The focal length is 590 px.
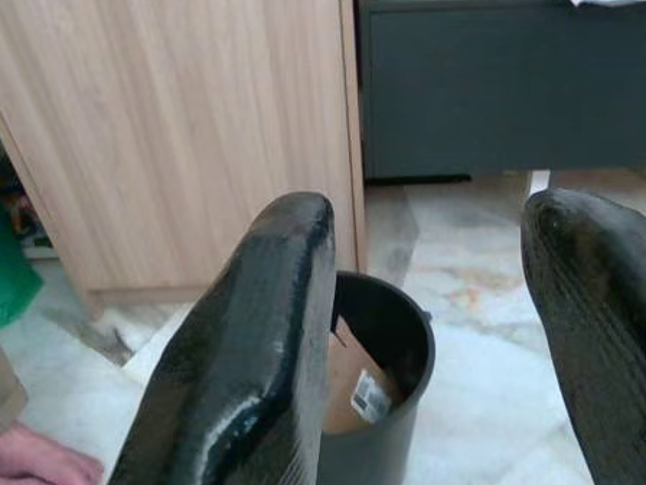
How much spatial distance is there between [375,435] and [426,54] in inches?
25.56

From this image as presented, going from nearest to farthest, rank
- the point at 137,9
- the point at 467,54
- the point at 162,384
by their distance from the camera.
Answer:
1. the point at 162,384
2. the point at 137,9
3. the point at 467,54

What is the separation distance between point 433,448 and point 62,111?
79.9 cm

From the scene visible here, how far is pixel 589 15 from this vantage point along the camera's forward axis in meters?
0.953

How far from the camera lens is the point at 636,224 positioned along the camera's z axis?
0.244 feet

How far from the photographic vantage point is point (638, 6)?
0.938 m

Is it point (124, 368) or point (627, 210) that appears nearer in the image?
point (627, 210)

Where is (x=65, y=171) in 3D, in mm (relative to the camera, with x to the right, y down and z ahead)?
(-440, -122, 1021)

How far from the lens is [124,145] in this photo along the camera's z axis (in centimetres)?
98.3

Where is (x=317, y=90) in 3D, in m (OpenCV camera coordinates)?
(-0.011, -0.234, 0.904)

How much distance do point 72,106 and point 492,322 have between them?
84.0 cm

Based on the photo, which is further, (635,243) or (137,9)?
(137,9)

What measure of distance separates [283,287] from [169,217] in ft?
3.423

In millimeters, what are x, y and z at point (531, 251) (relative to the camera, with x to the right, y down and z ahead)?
(33, 1, 94)

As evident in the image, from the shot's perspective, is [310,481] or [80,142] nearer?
[310,481]

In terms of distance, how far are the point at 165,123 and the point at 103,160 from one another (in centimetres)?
13.8

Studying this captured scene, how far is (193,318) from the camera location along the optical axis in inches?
2.62

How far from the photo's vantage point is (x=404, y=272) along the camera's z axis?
4.239ft

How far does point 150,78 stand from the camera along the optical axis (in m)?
0.909

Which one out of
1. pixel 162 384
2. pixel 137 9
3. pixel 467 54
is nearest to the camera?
pixel 162 384

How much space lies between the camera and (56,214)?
108.0 cm

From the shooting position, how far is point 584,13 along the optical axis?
952mm

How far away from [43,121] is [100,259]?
0.288 meters
